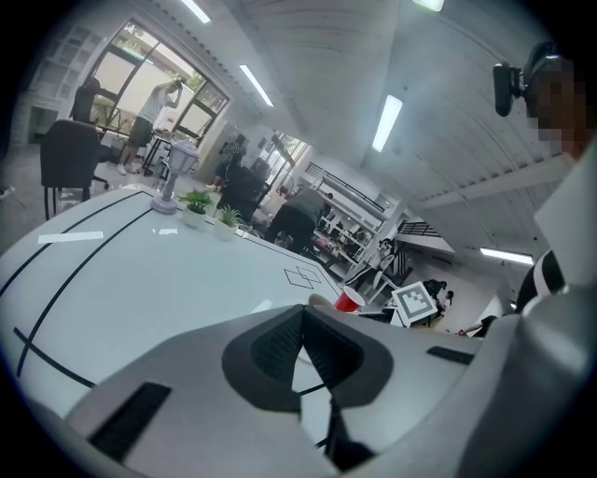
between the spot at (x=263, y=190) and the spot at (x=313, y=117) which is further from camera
the spot at (x=313, y=117)
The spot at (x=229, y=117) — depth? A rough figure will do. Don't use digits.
two hundred ninety-five centimetres
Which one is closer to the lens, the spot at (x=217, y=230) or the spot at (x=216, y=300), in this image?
the spot at (x=216, y=300)
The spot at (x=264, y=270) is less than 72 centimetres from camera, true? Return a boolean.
true
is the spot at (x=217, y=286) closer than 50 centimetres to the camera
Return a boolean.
true
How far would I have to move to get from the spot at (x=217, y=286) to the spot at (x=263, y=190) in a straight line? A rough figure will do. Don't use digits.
one hundred sixty-three centimetres
